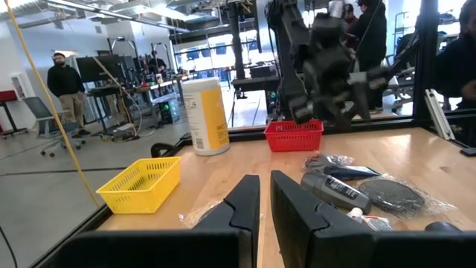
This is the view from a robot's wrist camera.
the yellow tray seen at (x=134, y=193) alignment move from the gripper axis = Left 200 millimeters, then down 186 millimeters
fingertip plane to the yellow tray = 273 millimeters
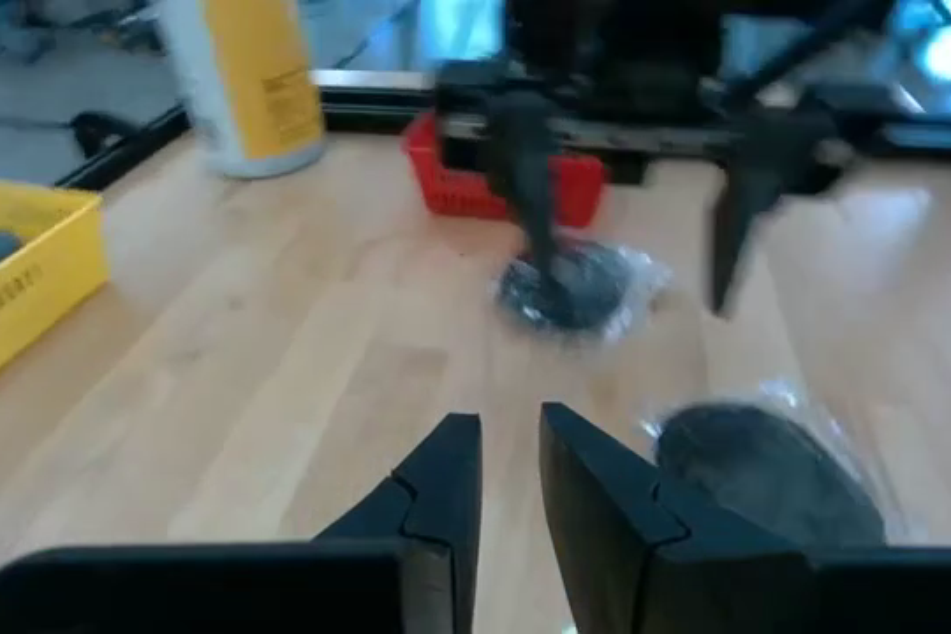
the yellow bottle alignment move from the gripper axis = Left 177 millimeters, then up 108 millimeters
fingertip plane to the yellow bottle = 377 millimeters
